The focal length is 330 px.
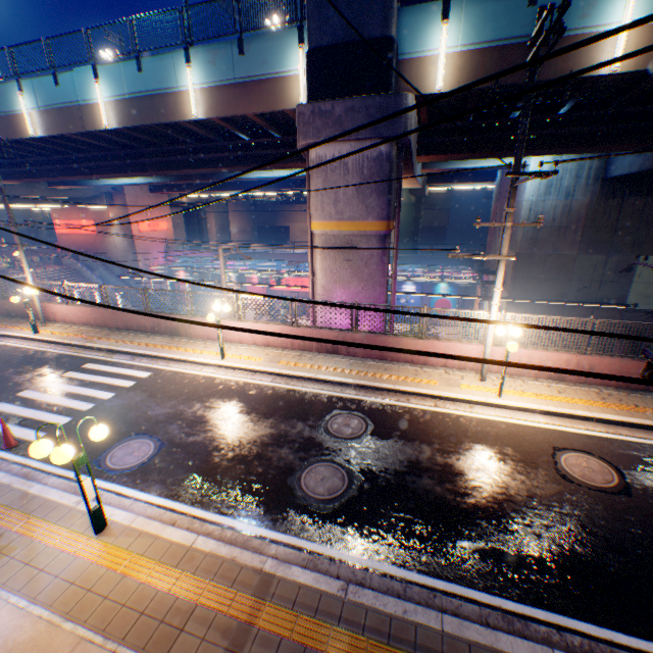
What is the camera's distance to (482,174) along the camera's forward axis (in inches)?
1125

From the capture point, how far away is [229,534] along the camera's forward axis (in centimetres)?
609

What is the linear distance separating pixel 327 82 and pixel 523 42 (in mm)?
6342

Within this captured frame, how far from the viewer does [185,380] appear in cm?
1180

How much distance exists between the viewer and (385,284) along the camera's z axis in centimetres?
1354

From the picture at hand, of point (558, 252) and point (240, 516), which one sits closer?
point (240, 516)

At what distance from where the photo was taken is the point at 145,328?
15.8 meters

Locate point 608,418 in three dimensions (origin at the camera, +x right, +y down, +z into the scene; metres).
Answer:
(7.78, 2.55, 9.01)

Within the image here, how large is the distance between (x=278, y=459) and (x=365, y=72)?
12584 mm

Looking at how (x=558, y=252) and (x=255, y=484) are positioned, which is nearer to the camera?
(x=255, y=484)

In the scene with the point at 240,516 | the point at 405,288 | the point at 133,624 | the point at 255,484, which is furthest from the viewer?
the point at 405,288

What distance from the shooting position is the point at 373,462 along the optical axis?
7809 millimetres

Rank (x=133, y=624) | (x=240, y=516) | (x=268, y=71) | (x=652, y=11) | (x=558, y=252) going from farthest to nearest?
(x=558, y=252) > (x=268, y=71) > (x=652, y=11) > (x=240, y=516) > (x=133, y=624)

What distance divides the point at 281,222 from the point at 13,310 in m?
44.4

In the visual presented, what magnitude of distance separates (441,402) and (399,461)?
312 centimetres

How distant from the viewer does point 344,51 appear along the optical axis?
11141 millimetres

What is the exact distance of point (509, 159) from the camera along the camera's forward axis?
18.5m

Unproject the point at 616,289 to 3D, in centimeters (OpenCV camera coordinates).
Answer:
(1684, -216, 1894)

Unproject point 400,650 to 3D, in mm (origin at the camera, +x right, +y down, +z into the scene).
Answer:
(970, 4248, 4281)

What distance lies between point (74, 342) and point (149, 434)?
9.18 m

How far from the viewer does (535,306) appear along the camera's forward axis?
20500mm

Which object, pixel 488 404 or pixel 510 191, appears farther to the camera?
pixel 488 404

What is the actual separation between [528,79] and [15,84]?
22962 mm
